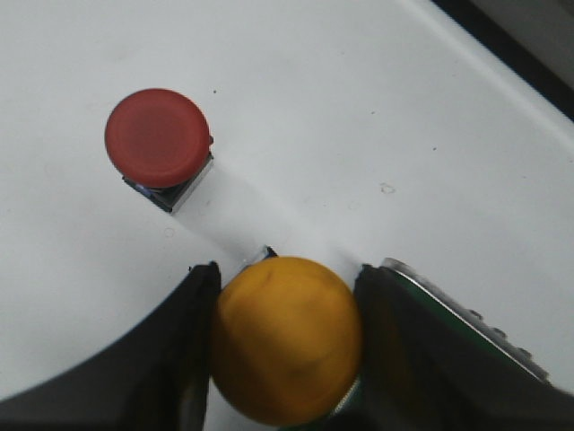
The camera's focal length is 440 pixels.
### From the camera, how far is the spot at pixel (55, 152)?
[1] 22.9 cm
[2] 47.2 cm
[1] 22.9 cm

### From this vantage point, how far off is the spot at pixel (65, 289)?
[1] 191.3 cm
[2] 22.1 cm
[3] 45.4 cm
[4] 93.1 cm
[2] 22.1 cm

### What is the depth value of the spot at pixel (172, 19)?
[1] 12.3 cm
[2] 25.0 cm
[2] 25.0 cm

